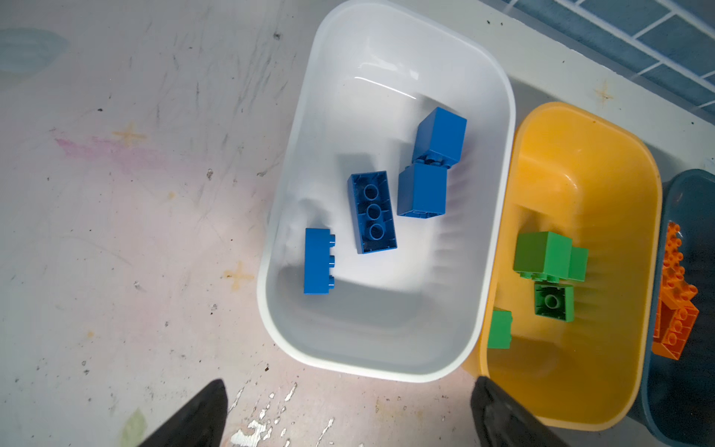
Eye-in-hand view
Query: is the blue brick at pixel [318, 281] thinner than 5.7 cm across
Result: yes
Query: Which one's further back, the yellow tub at pixel [584, 190] or the white tub at pixel [396, 325]?
Result: the yellow tub
Query: Which is further into the scene, the blue brick at pixel [318, 281] or the green brick at pixel [552, 295]?
Result: the green brick
